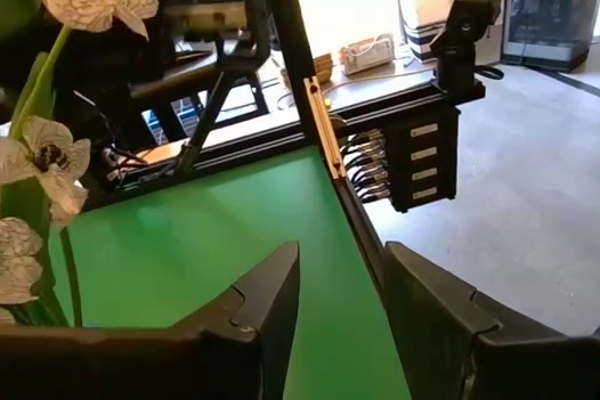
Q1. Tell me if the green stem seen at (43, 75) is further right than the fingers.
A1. No.

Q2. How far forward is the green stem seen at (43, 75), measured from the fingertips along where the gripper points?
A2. 6.9 centimeters.

